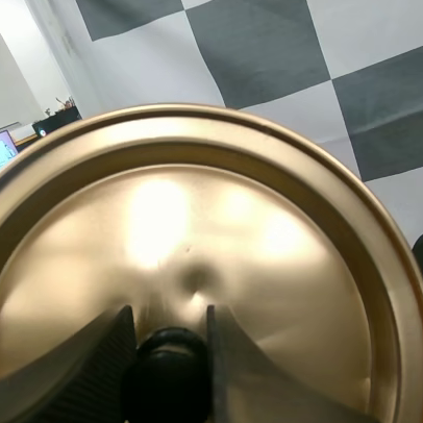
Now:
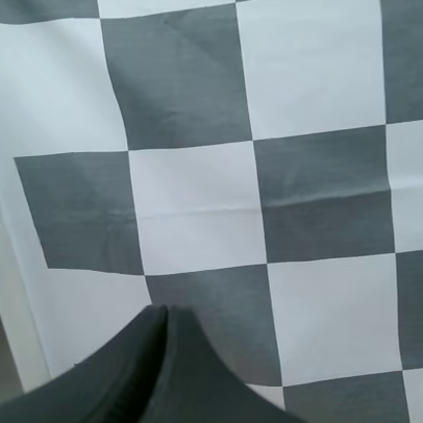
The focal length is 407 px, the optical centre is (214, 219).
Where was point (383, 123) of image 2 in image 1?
out of view
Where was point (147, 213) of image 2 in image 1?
hidden
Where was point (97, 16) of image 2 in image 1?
[182, 8]
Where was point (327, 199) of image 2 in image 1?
[408, 115]
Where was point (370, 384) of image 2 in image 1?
out of view
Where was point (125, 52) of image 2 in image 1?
[210, 32]
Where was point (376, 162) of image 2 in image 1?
out of view
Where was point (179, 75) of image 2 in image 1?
[258, 39]
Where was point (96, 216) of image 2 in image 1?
hidden
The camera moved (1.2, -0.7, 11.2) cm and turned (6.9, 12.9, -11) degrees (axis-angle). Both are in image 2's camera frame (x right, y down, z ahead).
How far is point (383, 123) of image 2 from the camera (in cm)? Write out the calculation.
Match in image 1: out of view, so can't triangulate
Depth by eye ≈ 46.5 cm
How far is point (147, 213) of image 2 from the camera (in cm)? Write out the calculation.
Match in image 1: hidden, so can't triangulate
Depth by eye ≈ 50.1 cm
